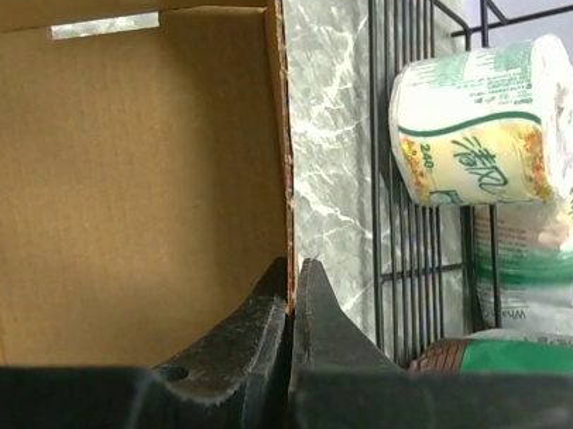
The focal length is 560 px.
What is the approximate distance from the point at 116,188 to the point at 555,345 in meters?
0.294

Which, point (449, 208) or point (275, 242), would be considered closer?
point (275, 242)

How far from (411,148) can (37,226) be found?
235 millimetres

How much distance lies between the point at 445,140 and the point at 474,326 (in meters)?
0.237

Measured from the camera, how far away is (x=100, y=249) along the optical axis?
158 millimetres

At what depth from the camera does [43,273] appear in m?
0.158

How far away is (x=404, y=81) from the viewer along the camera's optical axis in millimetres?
345

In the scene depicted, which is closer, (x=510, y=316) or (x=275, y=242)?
(x=275, y=242)

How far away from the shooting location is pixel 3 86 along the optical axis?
157 millimetres

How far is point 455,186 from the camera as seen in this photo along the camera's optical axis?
0.339m

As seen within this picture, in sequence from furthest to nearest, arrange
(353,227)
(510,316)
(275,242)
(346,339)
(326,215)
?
(510,316) > (353,227) > (326,215) > (275,242) > (346,339)

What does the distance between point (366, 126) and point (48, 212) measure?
0.238 meters

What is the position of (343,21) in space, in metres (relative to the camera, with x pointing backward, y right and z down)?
(-0.339, 0.035, -0.119)

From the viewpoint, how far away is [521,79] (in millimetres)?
301

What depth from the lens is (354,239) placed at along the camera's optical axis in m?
0.337

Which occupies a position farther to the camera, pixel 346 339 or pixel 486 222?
pixel 486 222

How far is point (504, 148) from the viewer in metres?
0.308

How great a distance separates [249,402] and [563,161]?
12.47 inches

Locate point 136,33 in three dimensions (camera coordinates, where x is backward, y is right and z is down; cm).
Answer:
(-15.6, -4.2, -5.1)

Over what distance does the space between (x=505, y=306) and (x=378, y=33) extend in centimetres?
25.6

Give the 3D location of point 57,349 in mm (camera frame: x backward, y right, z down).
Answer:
(-159, -64, 38)

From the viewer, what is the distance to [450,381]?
0.110 feet

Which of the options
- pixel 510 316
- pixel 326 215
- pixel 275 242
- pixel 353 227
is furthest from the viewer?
pixel 510 316
